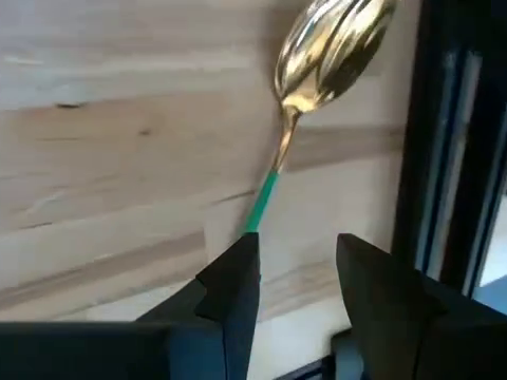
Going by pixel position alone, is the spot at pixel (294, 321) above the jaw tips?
no
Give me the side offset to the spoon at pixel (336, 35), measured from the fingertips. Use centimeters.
1.7 centimeters right
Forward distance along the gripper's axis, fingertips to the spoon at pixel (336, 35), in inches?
approx. 2.3 inches
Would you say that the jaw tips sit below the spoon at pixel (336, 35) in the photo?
yes
